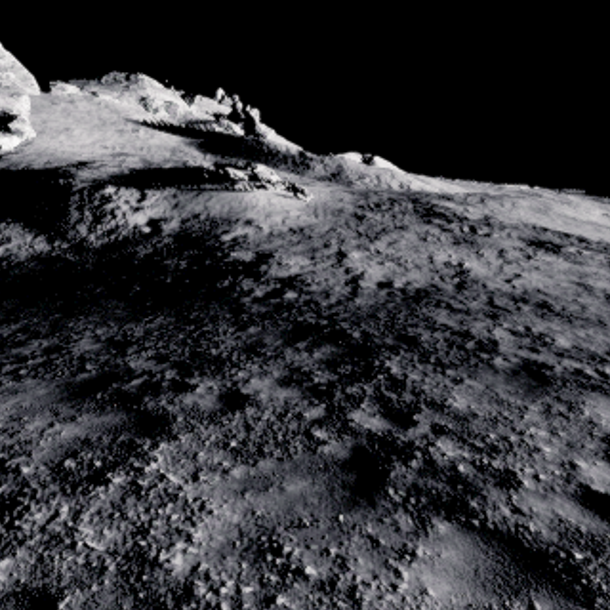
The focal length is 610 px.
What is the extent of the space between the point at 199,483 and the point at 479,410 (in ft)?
11.2

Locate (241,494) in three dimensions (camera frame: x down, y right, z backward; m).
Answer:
(1.54, -0.51, -4.88)

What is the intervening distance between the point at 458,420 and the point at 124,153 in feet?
176

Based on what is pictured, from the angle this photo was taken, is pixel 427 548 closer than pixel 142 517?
Yes

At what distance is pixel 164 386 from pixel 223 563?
4.18m

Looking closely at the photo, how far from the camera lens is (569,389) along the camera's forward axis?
7.68 metres

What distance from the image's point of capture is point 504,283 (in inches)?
679

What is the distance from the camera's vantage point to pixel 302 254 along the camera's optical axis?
22.2m

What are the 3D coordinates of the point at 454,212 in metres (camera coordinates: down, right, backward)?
(-5.31, 8.75, -35.46)

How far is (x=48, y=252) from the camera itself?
23.4 meters

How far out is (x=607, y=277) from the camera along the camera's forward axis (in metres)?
18.6

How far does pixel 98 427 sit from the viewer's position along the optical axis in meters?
6.37

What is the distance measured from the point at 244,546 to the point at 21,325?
32.5 feet

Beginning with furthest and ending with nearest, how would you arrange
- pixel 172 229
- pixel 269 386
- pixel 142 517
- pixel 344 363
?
pixel 172 229, pixel 344 363, pixel 269 386, pixel 142 517

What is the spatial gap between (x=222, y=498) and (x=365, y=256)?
17.5 meters

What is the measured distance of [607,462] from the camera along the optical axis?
555 centimetres

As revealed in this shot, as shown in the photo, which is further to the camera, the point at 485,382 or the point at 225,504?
the point at 485,382

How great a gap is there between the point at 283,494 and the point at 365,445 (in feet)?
4.21

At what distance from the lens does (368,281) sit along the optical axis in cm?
1709

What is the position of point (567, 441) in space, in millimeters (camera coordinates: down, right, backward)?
(1378, 2636, -6015)

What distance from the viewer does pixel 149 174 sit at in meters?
37.4

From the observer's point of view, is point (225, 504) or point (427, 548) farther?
point (225, 504)

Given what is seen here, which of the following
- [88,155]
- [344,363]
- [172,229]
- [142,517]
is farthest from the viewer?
[88,155]
